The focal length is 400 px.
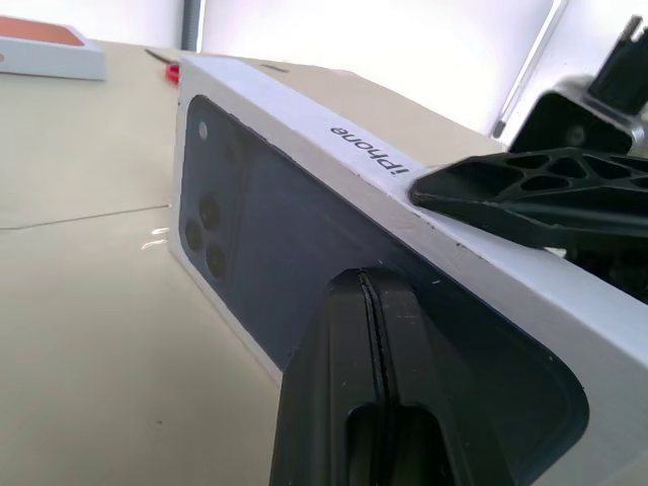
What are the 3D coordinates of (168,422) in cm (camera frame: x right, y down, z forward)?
(-5.2, 6.0, 13.1)

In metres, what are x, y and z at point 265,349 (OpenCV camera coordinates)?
(-0.022, 0.040, 0.149)

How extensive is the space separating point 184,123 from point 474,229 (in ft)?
0.379

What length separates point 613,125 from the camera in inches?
5.64

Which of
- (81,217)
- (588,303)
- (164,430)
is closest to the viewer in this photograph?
(588,303)

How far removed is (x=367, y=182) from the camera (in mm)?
100

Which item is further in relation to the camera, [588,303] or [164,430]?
[164,430]

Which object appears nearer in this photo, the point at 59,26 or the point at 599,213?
the point at 599,213

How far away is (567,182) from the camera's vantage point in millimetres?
104

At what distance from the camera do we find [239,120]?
13.1cm

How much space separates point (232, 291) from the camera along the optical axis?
0.515 feet

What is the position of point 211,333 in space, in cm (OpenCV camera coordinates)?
(-4.7, 3.7, 16.3)

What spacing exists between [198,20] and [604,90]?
34.26 inches

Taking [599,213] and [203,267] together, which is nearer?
[599,213]

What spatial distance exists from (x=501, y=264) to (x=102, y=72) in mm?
416

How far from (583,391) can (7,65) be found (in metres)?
0.437

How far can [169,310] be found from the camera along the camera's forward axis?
16.8 cm

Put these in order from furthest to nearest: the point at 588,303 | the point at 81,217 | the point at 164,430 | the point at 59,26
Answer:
the point at 59,26 > the point at 81,217 > the point at 164,430 > the point at 588,303

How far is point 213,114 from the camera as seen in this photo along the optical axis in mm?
141

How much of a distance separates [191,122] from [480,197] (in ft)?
0.357

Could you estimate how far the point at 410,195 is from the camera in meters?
0.097

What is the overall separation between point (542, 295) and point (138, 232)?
19.1 cm

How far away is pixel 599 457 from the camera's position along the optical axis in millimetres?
78
